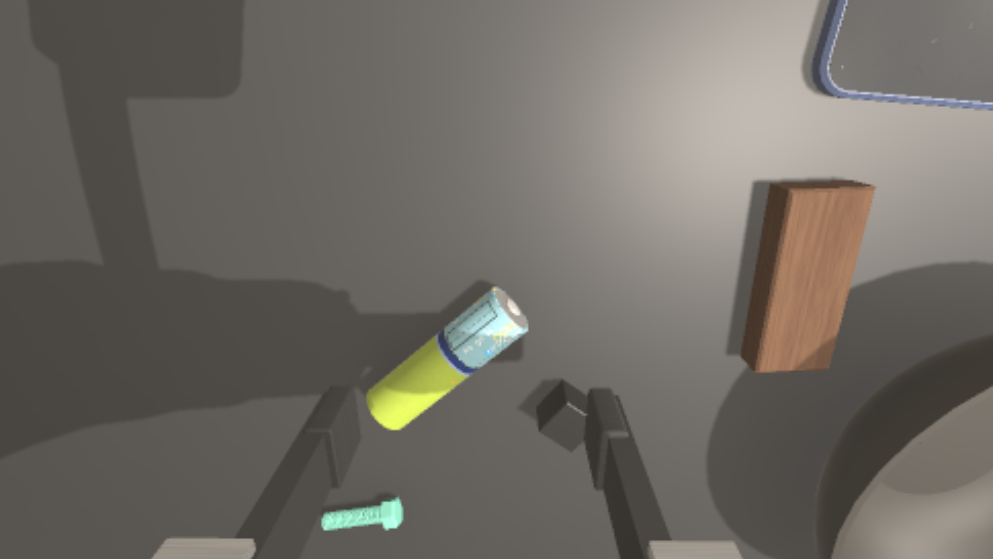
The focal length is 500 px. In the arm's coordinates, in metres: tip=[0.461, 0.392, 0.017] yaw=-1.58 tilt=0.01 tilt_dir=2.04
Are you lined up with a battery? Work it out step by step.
Battery: at (447, 359)
Spot straight below the gripper: (479, 358)
Offset right in the image ~ -0.012 m
Offset up in the image ~ 0.000 m
Image right, in the arm's axes = (cos(yaw), sin(yaw)) = (cos(-1.58), sin(-1.58)) = (-0.009, -1.000)
Image up, in the arm's axes = (-sin(yaw), cos(yaw)) = (1.000, -0.009)
Move = offset right * image right + offset up * image up = -0.012 * (-0.009, -1.000) + 0.000 * (1.000, -0.009) = (0.000, 0.012) m
Goal = tip + move = (0.461, 0.392) + (0.000, 0.012) = (0.461, 0.404) m
Distance to move = sqrt(0.000**2 + 0.012**2) = 0.012 m
Lined up (within 0.02 m)? 0.012 < 0.02, so yes
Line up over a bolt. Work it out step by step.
Bolt: at (365, 514)
Spot straight below the gripper: (479, 358)
Offset right in the image ~ -0.056 m
Offset up in the image ~ -0.093 m
Image right, in the arm's axes = (cos(yaw), sin(yaw)) = (cos(-1.58), sin(-1.58)) = (-0.009, -1.000)
Image up, in the arm's axes = (-sin(yaw), cos(yaw)) = (1.000, -0.009)
Move = offset right * image right + offset up * image up = -0.056 * (-0.009, -1.000) + (-0.093) * (1.000, -0.009) = (-0.092, 0.057) m
Goal = tip + move = (0.461, 0.392) + (-0.092, 0.057) = (0.369, 0.449) m
Distance to move = sqrt((-0.092)**2 + 0.057**2) = 0.108 m
Lined up to begin with (within 0.02 m)? 0.108 >= 0.02, so no
